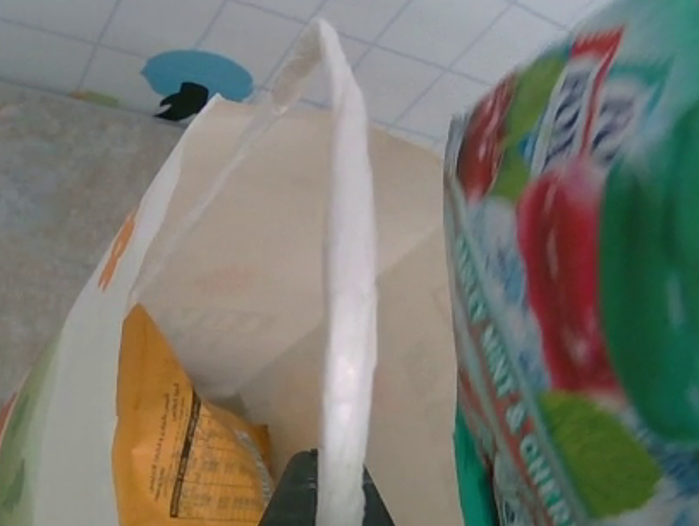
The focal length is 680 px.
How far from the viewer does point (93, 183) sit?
0.46 metres

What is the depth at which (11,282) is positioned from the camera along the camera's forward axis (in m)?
0.39

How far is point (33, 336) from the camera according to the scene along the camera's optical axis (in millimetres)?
382

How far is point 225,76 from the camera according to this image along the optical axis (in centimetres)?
53.1

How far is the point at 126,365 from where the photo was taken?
21.3 centimetres

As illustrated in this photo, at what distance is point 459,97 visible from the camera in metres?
0.62

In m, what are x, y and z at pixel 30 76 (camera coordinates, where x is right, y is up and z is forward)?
(-0.238, 0.139, 0.486)

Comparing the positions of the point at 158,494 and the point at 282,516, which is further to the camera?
the point at 158,494

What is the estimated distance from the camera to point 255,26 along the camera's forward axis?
494 millimetres

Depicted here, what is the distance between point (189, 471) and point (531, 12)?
0.47 metres

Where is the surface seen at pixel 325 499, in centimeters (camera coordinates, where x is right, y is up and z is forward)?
(-0.3, -2.7, 7.7)

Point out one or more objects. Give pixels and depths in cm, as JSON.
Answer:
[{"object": "orange packet", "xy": [181, 447], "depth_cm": 21.7}]

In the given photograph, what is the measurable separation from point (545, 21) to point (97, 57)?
357 mm

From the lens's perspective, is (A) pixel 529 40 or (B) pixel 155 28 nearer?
(B) pixel 155 28

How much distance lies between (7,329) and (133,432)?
0.702 feet

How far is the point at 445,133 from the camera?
66.0 cm

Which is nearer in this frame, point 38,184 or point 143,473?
point 143,473

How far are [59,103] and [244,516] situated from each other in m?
0.36
